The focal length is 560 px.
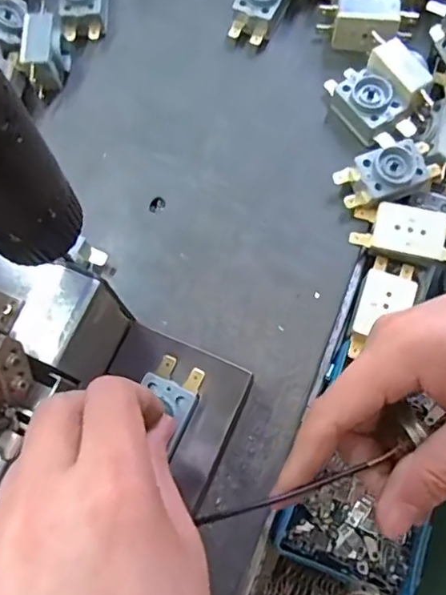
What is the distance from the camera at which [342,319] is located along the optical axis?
31.3 centimetres

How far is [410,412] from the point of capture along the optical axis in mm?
225

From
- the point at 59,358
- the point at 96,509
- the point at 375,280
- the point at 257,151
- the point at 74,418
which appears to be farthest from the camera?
the point at 257,151

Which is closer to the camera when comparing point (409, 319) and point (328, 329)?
point (409, 319)

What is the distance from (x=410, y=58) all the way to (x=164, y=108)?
0.149 m

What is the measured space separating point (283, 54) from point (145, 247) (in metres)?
0.156

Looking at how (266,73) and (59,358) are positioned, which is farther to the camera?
(266,73)

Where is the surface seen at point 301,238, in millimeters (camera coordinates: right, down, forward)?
(44, -34, 314)

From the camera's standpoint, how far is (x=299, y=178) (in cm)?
32.7

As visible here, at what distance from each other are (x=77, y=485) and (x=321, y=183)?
8.81 inches

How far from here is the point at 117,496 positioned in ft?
0.544

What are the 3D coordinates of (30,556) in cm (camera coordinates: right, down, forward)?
(-5.5, 7.4, 16.1)

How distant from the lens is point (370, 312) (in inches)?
11.60

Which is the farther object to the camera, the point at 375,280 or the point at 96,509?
the point at 375,280

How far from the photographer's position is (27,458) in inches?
7.42

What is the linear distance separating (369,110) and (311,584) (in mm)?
258

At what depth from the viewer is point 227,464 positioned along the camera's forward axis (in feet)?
0.928

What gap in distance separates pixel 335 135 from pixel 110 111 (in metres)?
0.140

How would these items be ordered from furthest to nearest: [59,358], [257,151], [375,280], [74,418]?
1. [257,151]
2. [375,280]
3. [59,358]
4. [74,418]

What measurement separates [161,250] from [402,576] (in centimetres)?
21.3

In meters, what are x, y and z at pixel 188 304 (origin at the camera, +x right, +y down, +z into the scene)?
(-0.019, 0.004, 0.308)

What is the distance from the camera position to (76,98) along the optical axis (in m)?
0.351

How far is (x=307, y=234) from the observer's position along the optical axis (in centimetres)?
31.5
